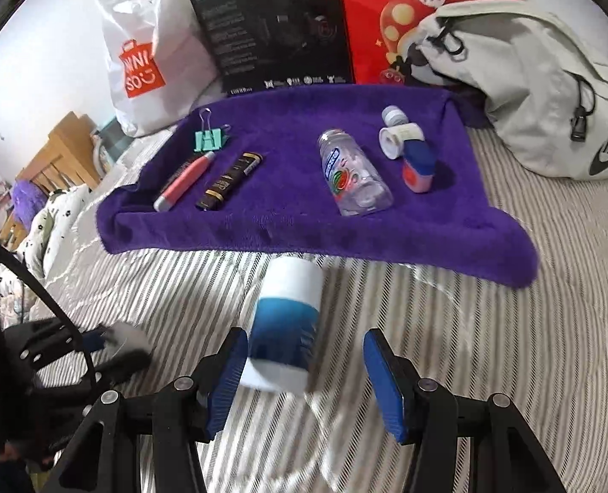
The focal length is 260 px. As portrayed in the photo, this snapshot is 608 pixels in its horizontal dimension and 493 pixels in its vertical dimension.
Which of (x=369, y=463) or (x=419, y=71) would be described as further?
(x=419, y=71)

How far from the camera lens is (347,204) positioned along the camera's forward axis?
181 mm

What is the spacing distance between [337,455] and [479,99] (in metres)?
0.35

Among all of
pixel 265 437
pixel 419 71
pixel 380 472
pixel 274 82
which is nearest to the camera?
pixel 380 472

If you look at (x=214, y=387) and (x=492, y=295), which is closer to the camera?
(x=214, y=387)

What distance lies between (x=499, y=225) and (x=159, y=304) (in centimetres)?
25.3

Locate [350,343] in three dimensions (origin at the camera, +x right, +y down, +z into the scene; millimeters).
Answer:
(28, 57, 146)

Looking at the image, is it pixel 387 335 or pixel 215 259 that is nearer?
pixel 387 335

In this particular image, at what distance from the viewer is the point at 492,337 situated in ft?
0.41

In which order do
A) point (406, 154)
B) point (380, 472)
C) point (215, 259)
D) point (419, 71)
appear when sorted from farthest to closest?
1. point (419, 71)
2. point (215, 259)
3. point (406, 154)
4. point (380, 472)

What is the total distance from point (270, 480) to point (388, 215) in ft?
0.64

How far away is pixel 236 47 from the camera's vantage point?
30.0 cm

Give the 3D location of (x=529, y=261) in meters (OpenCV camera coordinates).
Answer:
(0.152, 0.006, 0.128)

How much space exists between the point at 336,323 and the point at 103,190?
0.44 meters

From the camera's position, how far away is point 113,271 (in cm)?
22.8

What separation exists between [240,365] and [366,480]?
0.10 m

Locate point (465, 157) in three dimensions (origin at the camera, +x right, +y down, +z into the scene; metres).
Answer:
(0.125, -0.073, 0.168)

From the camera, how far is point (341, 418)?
121mm

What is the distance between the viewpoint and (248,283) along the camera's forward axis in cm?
18.4

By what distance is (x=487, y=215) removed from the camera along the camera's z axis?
12.8 centimetres

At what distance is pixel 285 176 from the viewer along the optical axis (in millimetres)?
232

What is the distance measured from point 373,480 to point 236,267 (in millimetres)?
174

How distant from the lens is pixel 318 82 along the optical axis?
33.3cm
